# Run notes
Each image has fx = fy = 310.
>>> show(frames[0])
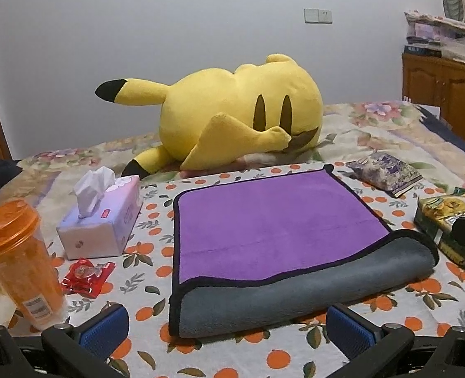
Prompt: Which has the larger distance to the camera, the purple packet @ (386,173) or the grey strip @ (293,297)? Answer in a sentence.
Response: It's the purple packet.

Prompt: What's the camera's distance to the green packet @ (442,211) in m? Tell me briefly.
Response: Close to 0.350 metres.

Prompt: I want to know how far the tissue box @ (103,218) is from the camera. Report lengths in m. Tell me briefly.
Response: 0.383 metres from the camera.

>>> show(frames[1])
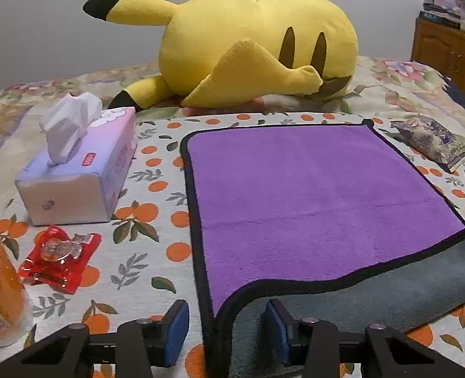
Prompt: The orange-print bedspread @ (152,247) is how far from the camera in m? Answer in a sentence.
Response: It's about 0.246 metres away.

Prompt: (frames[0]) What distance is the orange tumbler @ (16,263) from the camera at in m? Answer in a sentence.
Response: It's roughly 0.237 metres from the lens.

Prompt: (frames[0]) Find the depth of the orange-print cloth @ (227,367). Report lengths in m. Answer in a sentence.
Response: It's 0.232 metres away.

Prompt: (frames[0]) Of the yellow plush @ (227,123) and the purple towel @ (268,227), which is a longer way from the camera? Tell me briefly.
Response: The yellow plush, by depth.

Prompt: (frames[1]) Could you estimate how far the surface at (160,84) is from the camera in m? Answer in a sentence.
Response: Its depth is about 0.570 metres.

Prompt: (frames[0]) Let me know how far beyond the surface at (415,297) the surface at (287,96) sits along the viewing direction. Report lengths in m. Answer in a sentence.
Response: Depth difference is 0.391 metres.

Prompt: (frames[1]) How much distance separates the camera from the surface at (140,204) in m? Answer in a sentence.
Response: I'd estimate 0.293 metres.

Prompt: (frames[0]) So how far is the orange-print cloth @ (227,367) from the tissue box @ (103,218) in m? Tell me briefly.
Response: Roughly 0.254 metres in a straight line.

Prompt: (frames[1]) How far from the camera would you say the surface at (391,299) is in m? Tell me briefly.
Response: Close to 0.182 metres.

